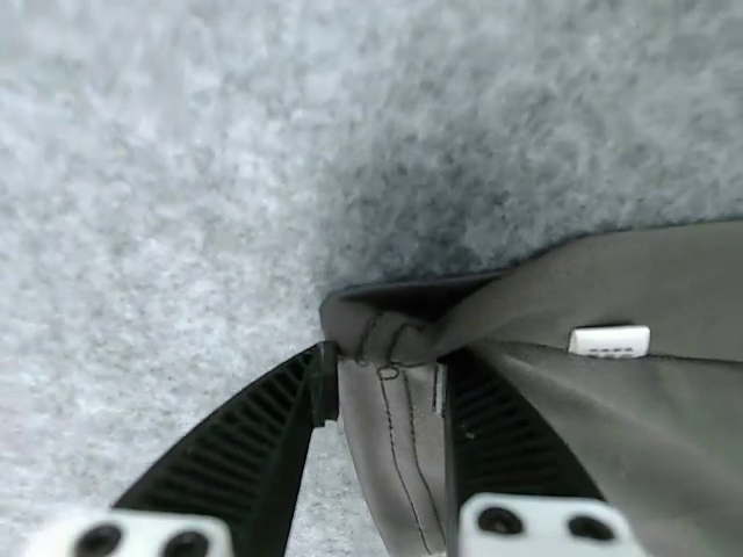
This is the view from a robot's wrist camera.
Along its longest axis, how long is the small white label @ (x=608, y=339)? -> ~1.8 cm
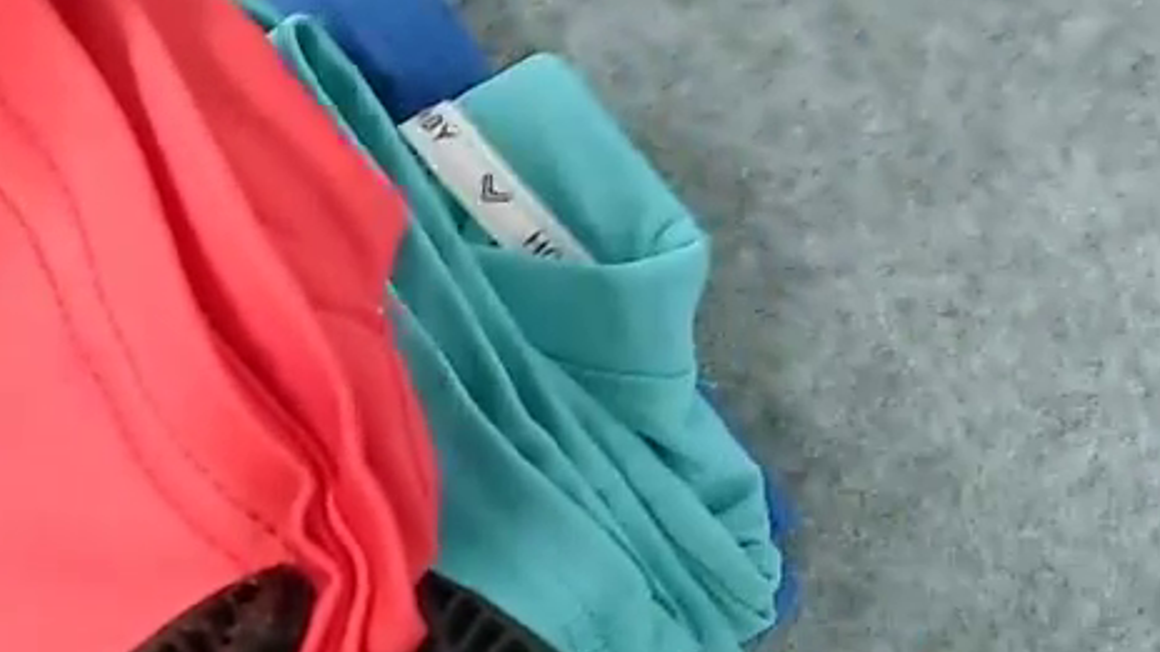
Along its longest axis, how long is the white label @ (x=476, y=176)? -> ~3.4 cm
